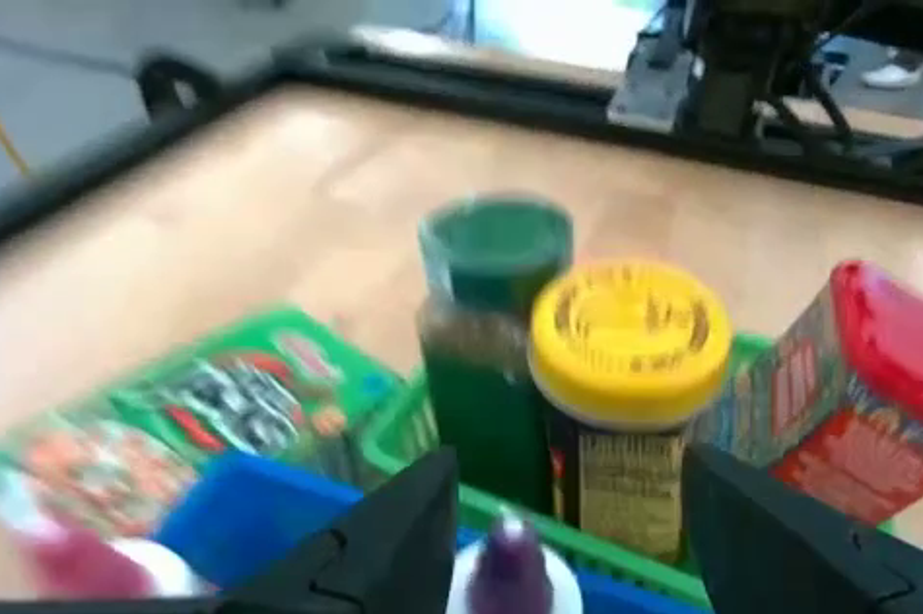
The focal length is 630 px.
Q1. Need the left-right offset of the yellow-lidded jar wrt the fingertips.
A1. 1.6 cm to the right

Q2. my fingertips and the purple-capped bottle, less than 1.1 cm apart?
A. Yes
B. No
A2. B

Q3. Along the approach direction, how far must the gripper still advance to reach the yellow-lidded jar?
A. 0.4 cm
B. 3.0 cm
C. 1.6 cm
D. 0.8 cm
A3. B

